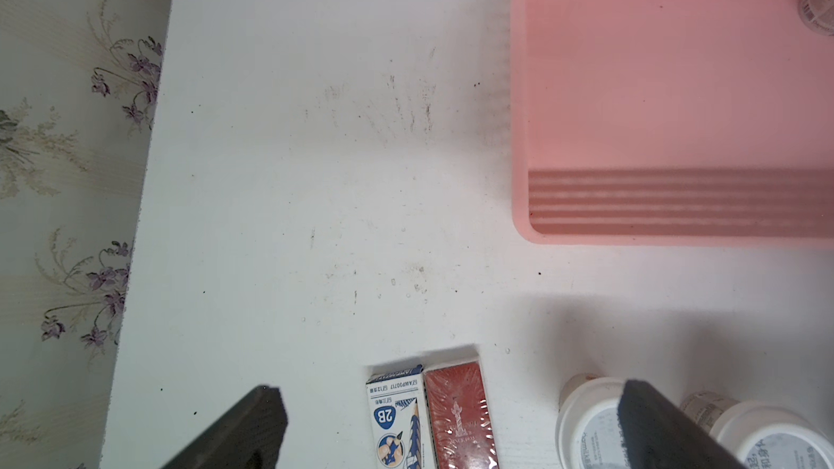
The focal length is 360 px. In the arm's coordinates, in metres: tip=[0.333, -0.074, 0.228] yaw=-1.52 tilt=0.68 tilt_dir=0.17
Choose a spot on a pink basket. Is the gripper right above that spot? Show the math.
Pink basket: pixel (705, 125)
Spot straight below the gripper: (479, 315)
Gap right in the picture ≈ 0.201 m
Gap up in the picture ≈ 0.150 m
Picture right, in the arm's axes = (cos(yaw), sin(yaw)) = (cos(-1.52), sin(-1.52)) = (0.051, -0.999)
Picture up, in the arm's axes = (-sin(yaw), cos(yaw)) = (0.999, 0.051)
Move = gap right × picture right + gap up × picture up = 0.201 × (0.051, -0.999) + 0.150 × (0.999, 0.051) = (0.160, -0.193) m
Target = tip + move = (0.333, -0.074) + (0.160, -0.193) = (0.493, -0.267) m
Length of the move = √(0.160² + (-0.193)²) = 0.251 m
Lined up (within 0.02 m)? 0.251 ≥ 0.02, so no
